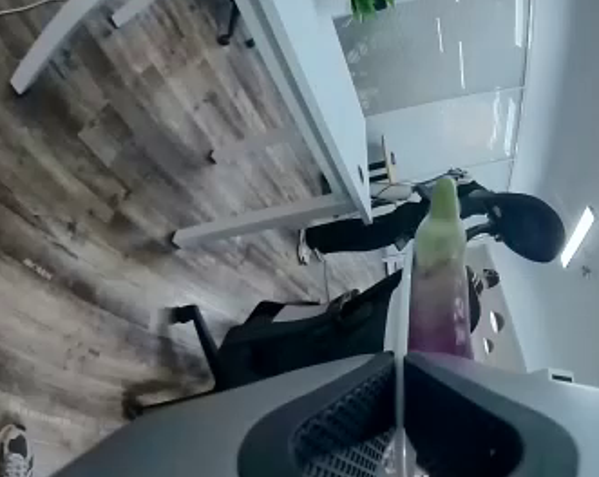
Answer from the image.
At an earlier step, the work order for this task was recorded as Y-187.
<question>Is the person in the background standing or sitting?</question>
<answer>The person in the background is standing.</answer>
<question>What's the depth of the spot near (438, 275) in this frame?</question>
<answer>11.7 cm or so.</answer>
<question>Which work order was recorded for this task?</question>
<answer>The recorded work order was Y-187.</answer>
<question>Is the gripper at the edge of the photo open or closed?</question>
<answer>Closed, or very nearly so</answer>
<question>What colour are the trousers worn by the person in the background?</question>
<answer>Black</answer>
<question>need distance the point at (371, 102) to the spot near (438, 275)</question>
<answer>291.5 cm</answer>
